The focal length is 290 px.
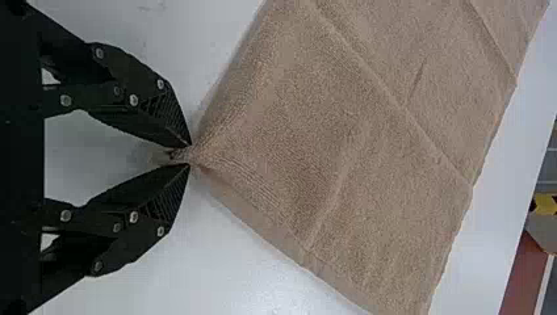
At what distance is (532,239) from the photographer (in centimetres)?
211.6
